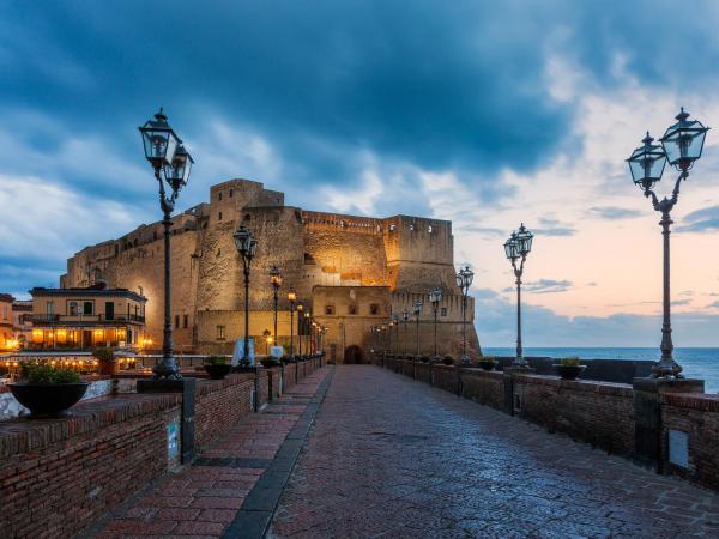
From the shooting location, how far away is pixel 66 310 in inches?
2024

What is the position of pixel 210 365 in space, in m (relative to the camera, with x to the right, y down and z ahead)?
(-2.73, 1.76, 11.07)

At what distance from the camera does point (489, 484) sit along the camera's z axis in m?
6.81

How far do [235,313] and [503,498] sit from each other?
59.6m

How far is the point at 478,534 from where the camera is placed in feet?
16.5

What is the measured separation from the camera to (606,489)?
656 cm

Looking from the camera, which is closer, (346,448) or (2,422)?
(2,422)

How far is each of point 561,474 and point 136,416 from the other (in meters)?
4.94

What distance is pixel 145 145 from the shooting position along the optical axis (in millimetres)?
8461

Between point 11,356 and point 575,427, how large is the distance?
29869 mm

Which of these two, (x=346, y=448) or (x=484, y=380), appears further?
(x=484, y=380)

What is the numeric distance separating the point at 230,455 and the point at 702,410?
5.86m

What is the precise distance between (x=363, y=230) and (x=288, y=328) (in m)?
20.3

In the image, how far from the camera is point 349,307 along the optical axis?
66.6m

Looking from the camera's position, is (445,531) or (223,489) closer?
(445,531)

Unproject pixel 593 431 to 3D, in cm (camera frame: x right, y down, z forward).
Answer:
(358, 248, 926)

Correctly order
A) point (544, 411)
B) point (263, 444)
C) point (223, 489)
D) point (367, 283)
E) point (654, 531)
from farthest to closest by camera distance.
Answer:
point (367, 283) > point (544, 411) > point (263, 444) > point (223, 489) > point (654, 531)

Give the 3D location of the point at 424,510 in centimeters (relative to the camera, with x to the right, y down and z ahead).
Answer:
(62, 228, 572)

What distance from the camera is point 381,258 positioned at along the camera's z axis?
79.5 metres

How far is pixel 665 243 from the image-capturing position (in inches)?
332

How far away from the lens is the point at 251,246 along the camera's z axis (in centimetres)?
1566

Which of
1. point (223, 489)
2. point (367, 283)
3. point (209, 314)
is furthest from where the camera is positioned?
point (367, 283)

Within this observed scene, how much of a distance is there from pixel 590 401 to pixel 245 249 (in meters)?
9.28
